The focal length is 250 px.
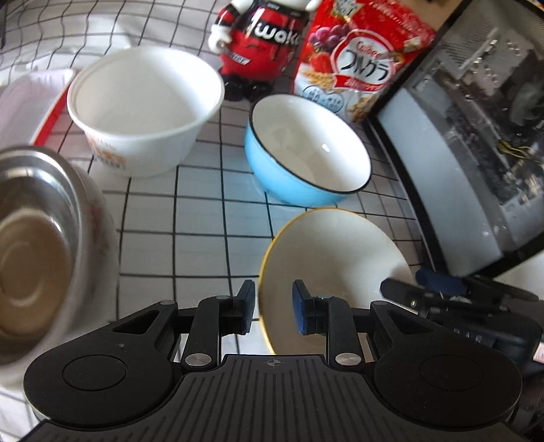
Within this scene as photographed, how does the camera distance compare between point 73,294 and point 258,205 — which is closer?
point 73,294

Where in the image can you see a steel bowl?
[37,238]

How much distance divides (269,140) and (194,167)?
88 millimetres

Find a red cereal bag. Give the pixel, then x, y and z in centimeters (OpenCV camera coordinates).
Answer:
(357, 58), at (11.8, -23.2, 28.6)

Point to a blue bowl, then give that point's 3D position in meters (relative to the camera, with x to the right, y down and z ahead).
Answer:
(306, 163), at (0.043, -0.078, 0.319)

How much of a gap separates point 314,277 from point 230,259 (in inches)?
3.18

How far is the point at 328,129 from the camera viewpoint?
0.290 m

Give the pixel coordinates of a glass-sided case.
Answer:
(476, 136)

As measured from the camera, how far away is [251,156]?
0.227m

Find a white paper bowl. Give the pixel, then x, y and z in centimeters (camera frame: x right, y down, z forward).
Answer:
[143,112], at (-15.2, -13.1, 24.9)

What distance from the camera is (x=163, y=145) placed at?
7.00 inches

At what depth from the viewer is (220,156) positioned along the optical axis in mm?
280

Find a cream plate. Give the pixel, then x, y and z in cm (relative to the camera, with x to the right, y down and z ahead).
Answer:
[333, 265], at (4.7, 3.2, 19.3)

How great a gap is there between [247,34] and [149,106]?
0.147 m

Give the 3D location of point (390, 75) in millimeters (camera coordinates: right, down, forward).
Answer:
(191, -243, 332)

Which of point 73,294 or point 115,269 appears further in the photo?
point 115,269

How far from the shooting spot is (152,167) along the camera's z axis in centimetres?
21.0

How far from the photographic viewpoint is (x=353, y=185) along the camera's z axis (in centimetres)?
25.3

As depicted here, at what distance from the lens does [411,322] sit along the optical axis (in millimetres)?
76

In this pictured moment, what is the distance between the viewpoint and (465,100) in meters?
0.299

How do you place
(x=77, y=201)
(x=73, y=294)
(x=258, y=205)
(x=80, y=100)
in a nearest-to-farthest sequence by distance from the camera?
(x=73, y=294), (x=77, y=201), (x=80, y=100), (x=258, y=205)

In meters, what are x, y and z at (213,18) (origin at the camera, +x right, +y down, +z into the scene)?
(-0.097, -0.333, 0.302)

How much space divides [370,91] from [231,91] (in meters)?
0.212
